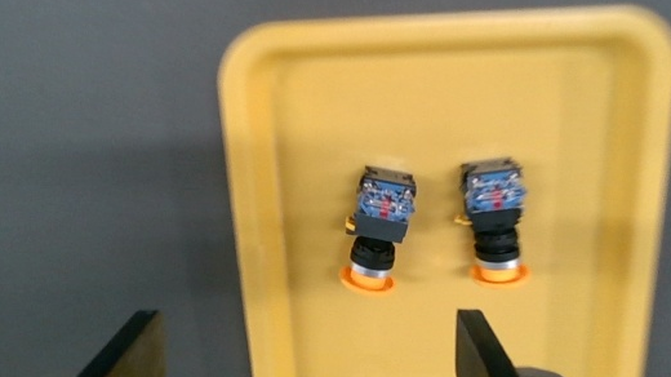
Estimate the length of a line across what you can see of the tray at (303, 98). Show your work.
Real size ≈ 26.9 cm
Opposite edges: (237, 246), (661, 225)
Apparent size = sqrt((661 - 237)^2 + (246 - 225)^2) = 425 px
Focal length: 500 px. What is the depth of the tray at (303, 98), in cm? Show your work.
Distance from the camera = focal length * real size / apparent size = 500 * 26.9 / 425 = 31.6 cm
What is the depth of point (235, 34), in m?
0.32
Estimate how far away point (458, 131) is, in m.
0.33
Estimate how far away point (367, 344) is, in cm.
37.2
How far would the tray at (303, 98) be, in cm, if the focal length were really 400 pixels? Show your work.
Distance from the camera = focal length * real size / apparent size = 400 * 26.9 / 425 = 25.3 cm
